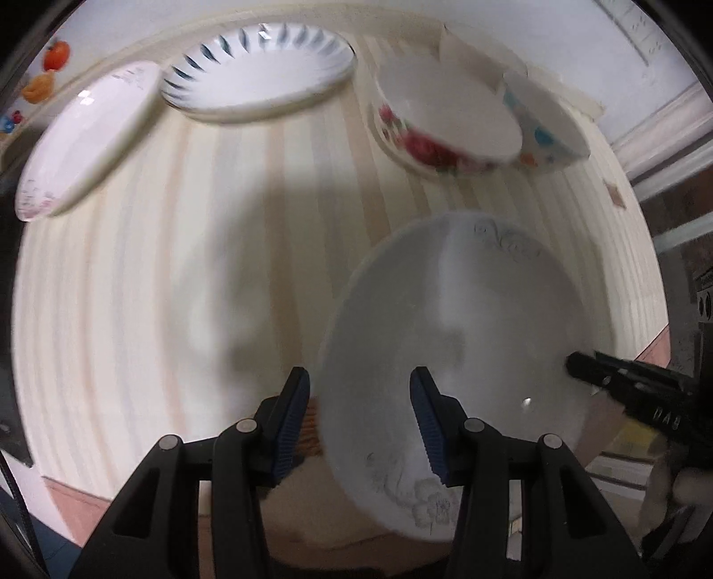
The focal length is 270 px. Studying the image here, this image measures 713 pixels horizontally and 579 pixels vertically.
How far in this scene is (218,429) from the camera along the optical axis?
13.8cm

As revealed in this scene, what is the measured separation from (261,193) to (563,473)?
0.213 meters

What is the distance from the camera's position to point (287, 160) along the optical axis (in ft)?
0.586

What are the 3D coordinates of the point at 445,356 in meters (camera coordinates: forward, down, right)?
(0.161, 0.034, 0.053)

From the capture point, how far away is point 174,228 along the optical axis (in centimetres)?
15.3

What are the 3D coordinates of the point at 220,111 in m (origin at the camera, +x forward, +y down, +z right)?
(0.176, -0.170, -0.125)

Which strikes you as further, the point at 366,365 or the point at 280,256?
the point at 280,256

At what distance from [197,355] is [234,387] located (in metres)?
0.031

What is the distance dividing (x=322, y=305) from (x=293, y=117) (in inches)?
6.39

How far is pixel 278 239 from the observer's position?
167 millimetres

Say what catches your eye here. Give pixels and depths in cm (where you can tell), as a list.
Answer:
- blue-striped plate (258,80): 18.9 cm
- rose bowl (445,120)
- pink-flowered plate (89,138)

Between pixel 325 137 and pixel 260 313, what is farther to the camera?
pixel 325 137

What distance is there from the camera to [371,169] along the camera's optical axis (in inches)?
7.51

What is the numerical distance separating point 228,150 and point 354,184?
105 mm

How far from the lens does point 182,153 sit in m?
0.163

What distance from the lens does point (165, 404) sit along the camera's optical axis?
133mm

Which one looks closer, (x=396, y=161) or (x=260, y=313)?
(x=260, y=313)

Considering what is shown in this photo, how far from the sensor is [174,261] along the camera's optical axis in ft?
0.493
